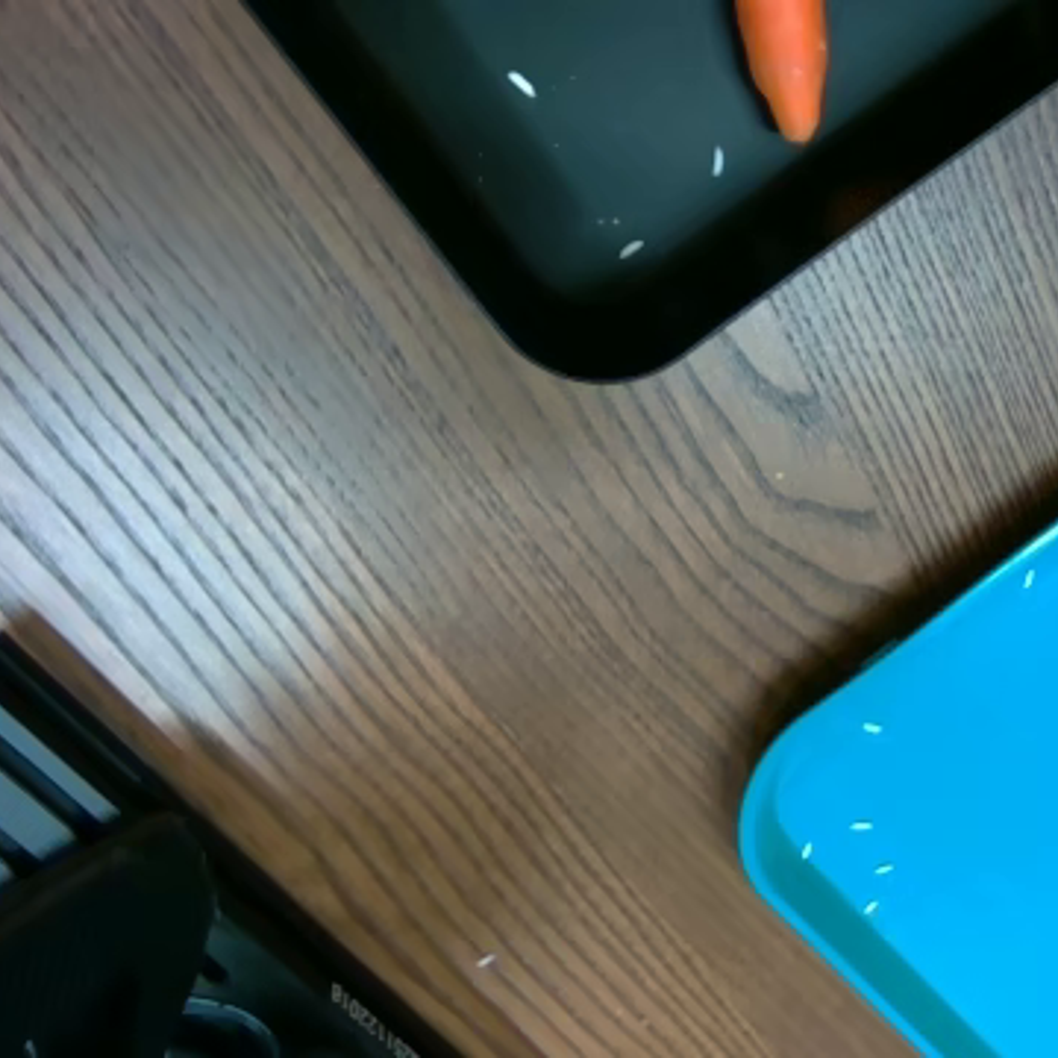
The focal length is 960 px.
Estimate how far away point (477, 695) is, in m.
0.263
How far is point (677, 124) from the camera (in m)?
0.209
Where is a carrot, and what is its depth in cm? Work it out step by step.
Pixel: (774, 60)
Edges: (750, 72), (824, 72)
Size in pixels = 824 − 750 = 74 px
True size ≈ 1.5 cm
Distance from the camera = focal length × true size ÷ size in pixels = 960 × 1.5 ÷ 74 = 19.5 cm
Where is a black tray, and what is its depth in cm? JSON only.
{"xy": [553, 177], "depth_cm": 20.9}
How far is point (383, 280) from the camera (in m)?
0.217
